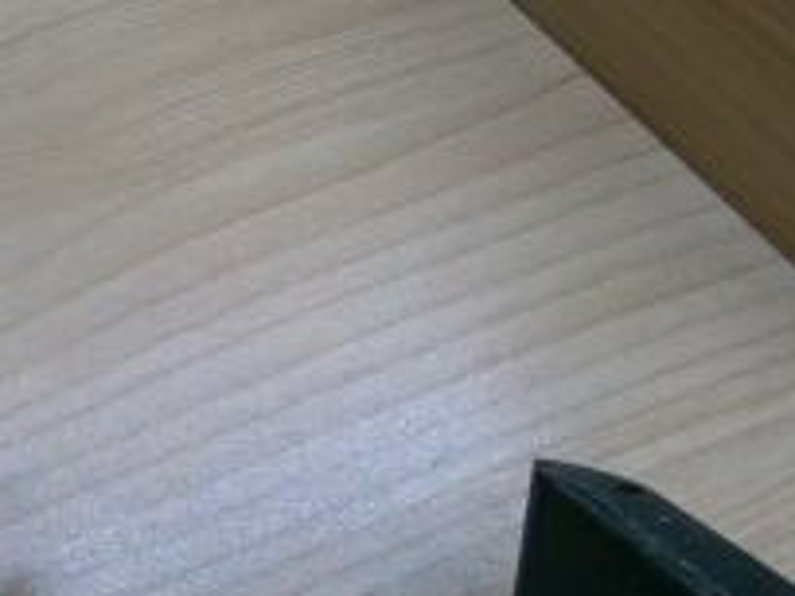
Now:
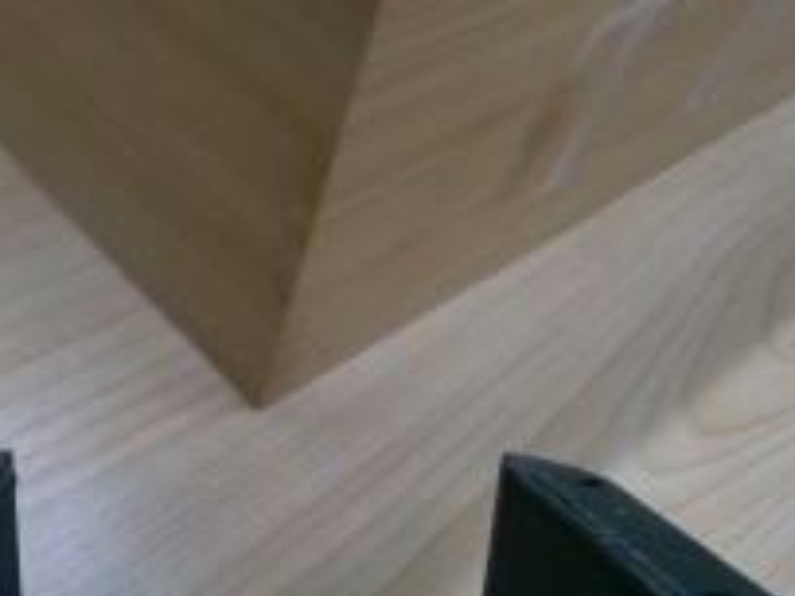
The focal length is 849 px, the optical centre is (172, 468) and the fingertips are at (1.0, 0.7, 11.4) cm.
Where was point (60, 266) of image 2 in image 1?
[673, 208]
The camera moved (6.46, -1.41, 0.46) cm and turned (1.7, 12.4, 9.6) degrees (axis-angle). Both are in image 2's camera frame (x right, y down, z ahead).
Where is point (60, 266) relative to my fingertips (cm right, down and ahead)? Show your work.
Same point in image 1: (673, 208)
Lens distortion: small
With the camera's turn undone = (673, 208) rotated by (-1.7, -12.4, -9.6) degrees = (406, 199)
Parallax in x = 406 - 60 = 346 px
Pixels from centre = 406 - 172 = 234 px
Depth = (focal length * move right - pixels from centre * move ahead) / parallax = (849 * 6.46 - 234 * 0.46) / 346 = (5484.54 - 107.64) / 346 = 5376.9 / 346 = 15.5 cm
Right of the camera = (x - centre x) * depth / focal length = (60 - 172) * 15.5 / 849 = -2.0 cm
Down from the camera = (y - centre y) * depth / focal length = (266 - 468) * 15.5 / 849 = -3.7 cm
From the fingertips = (right, down, depth) - fingertips = (-2.0, -3.7, 15.5) - (1.0, 0.7, 11.4) = (-3.0, -4.4, 4.1) cm
Would closing now pinch that exact spot? no
